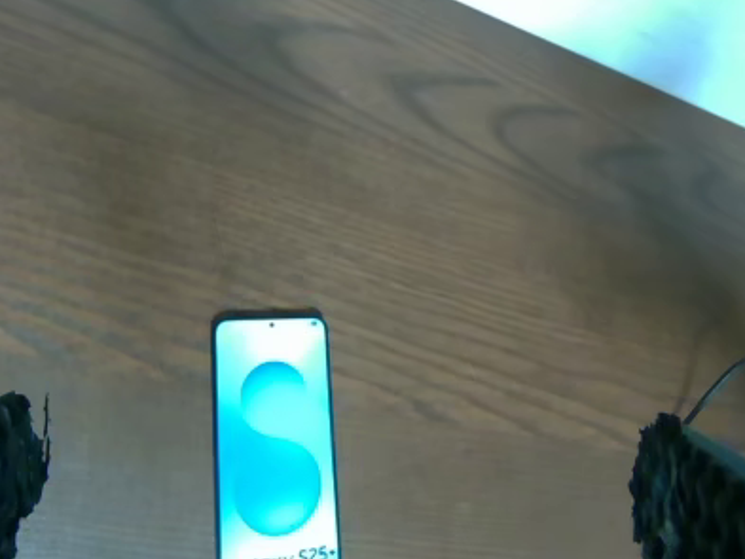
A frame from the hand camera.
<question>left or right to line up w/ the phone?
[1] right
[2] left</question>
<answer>[2] left</answer>
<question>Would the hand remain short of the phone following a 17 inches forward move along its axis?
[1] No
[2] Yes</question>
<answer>[1] No</answer>
